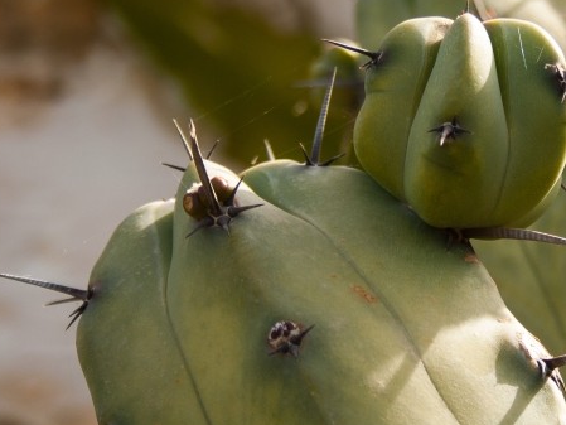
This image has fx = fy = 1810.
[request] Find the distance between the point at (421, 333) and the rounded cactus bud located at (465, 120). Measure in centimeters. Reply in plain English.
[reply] Roughly 4.5 cm in a straight line.
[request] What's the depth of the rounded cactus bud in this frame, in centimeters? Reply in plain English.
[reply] Around 37.3 cm.
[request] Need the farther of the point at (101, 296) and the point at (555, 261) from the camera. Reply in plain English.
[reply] That's the point at (555, 261).
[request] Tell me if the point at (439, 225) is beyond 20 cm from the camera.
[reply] Yes.
